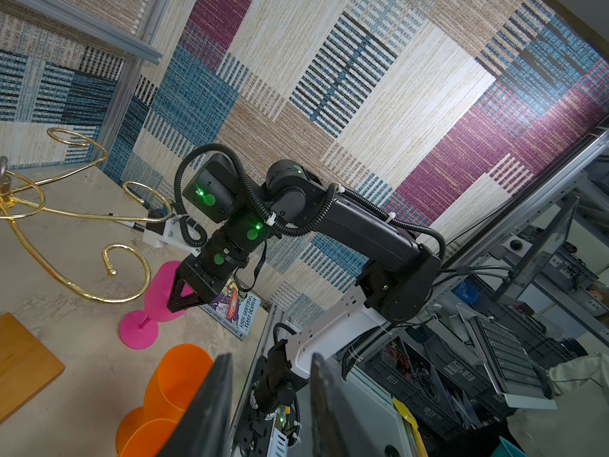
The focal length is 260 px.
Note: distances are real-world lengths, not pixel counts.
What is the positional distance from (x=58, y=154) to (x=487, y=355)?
118.2 centimetres

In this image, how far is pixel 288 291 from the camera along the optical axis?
843mm

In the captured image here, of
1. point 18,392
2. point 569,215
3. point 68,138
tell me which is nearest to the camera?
point 18,392

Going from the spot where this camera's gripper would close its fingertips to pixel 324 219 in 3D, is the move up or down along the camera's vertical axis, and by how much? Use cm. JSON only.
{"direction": "up", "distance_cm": 6.0}

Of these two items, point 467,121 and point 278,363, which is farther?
point 467,121

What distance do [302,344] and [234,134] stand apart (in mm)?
539

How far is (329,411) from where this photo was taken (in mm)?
70

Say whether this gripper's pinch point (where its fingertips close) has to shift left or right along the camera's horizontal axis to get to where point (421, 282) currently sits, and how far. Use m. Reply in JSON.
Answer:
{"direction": "right", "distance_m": 0.181}

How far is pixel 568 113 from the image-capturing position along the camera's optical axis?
2.129ft

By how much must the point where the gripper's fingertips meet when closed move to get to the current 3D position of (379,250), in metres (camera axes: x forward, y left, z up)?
(0.292, -0.117, 0.020)

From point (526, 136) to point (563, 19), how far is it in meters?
0.211

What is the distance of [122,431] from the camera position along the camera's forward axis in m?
0.358

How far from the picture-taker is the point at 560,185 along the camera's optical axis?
0.670m

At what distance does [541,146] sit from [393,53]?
398 mm

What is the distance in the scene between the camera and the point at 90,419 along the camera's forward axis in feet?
1.123

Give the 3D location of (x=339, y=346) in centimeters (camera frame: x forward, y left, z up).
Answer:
(47.1, -5.6, -19.4)

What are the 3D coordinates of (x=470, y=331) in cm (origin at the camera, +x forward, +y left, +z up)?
(65.1, -37.0, -21.9)

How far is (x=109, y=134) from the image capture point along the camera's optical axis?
0.718 m

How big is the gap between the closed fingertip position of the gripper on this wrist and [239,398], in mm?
533

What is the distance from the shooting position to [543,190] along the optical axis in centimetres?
67.6

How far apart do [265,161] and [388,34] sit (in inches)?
15.74

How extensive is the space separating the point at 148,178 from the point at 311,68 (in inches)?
23.04

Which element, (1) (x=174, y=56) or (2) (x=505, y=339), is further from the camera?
(2) (x=505, y=339)

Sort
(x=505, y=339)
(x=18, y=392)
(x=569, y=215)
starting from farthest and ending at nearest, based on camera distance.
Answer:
1. (x=505, y=339)
2. (x=569, y=215)
3. (x=18, y=392)

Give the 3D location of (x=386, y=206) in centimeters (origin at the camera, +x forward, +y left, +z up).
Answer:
(73.4, -21.6, 5.7)

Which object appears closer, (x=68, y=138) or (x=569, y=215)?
(x=569, y=215)

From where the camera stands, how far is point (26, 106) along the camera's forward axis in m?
0.486
